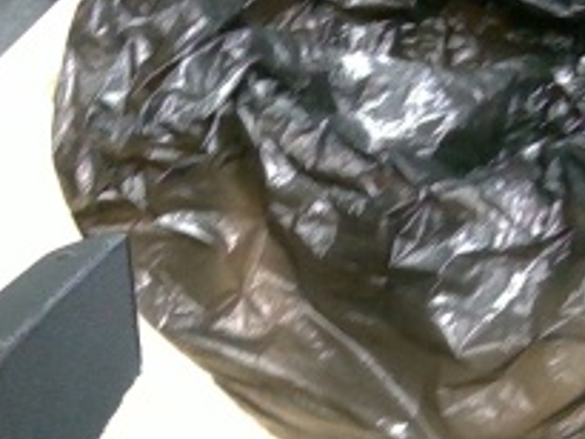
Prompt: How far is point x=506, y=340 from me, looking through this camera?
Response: about 11.9cm

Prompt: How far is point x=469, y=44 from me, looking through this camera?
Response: about 27.1cm

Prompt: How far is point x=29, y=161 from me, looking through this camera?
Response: about 50.5cm

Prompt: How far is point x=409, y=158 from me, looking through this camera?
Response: about 13.6cm

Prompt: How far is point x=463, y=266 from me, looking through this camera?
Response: about 12.3cm

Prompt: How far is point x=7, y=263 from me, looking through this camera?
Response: about 45.1cm

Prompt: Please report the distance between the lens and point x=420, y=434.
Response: about 13.0cm

